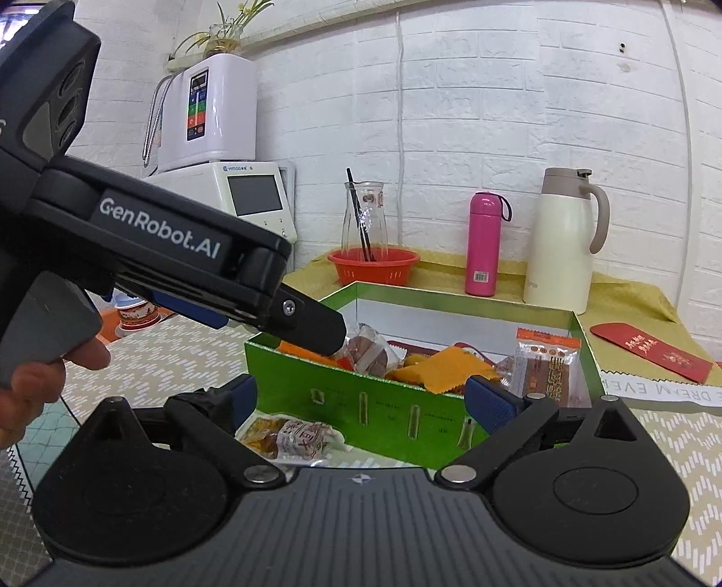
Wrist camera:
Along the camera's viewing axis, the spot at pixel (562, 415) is 8.1 centimetres out.
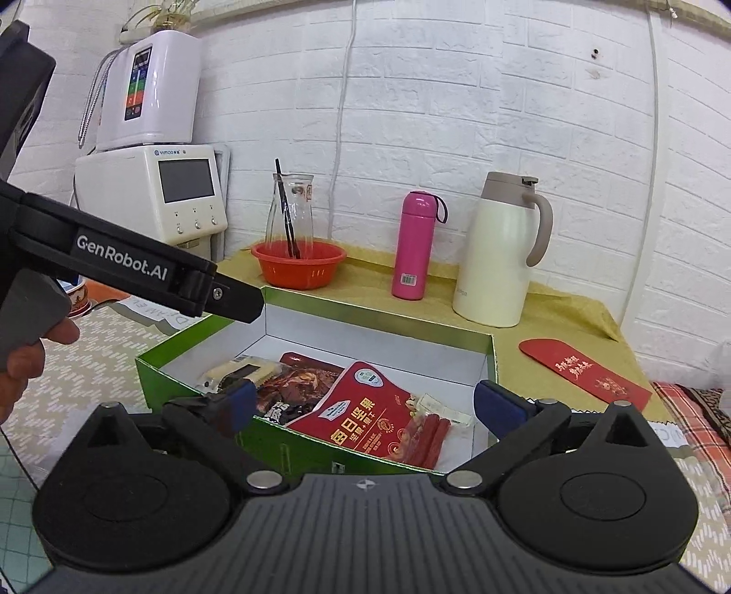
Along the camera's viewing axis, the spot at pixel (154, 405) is 23.7 centimetres out.
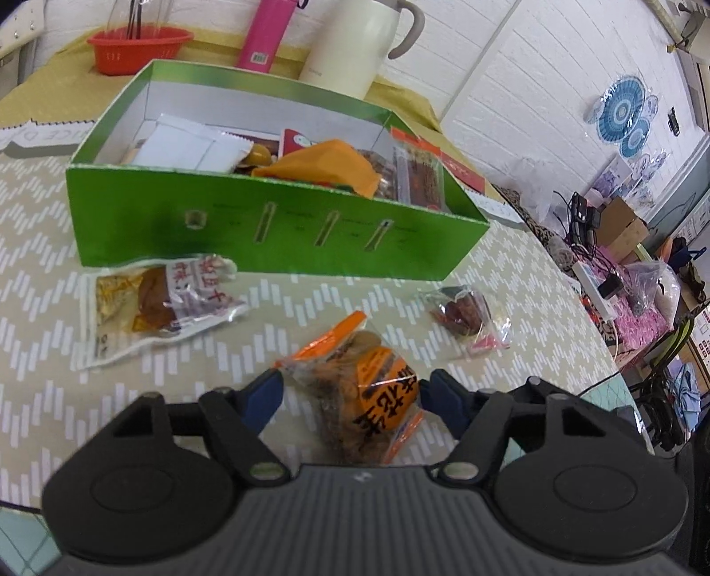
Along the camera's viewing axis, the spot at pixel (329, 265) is 21.8 centimetres out.
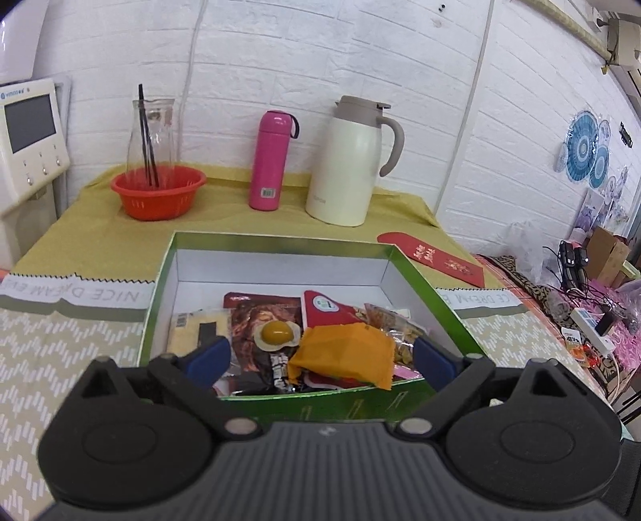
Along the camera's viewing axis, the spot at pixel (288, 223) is 55.9 centimetres out.
